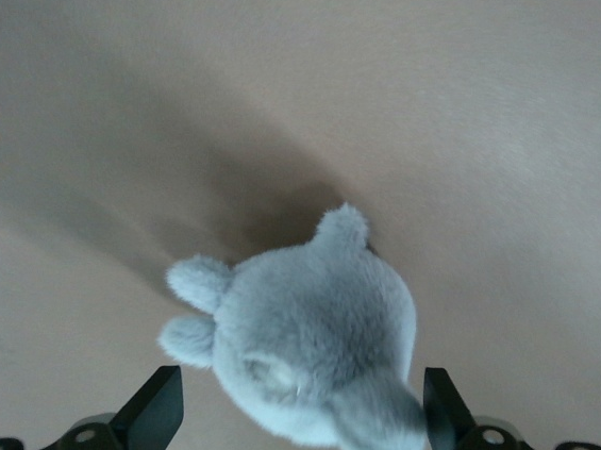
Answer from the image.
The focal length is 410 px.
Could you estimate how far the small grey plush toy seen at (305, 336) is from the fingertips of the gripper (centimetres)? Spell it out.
Four centimetres
